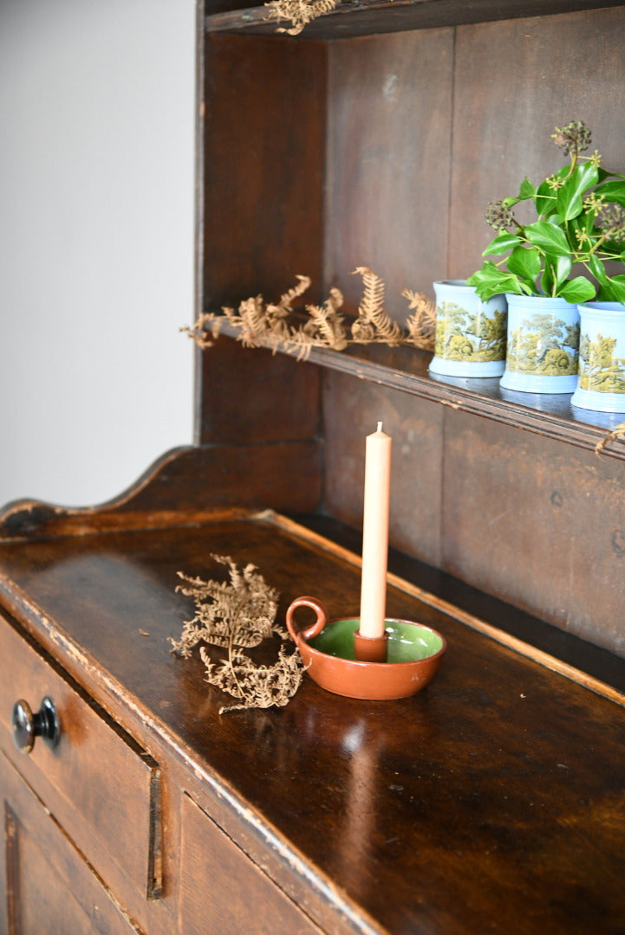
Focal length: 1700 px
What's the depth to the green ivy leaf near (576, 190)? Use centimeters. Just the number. 149.7
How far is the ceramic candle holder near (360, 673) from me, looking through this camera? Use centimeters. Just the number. 156.5
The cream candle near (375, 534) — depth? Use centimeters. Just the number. 159.6
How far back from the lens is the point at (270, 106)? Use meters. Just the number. 2.030
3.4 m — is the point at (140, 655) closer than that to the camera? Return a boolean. True
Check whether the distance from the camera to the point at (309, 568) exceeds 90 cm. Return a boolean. True
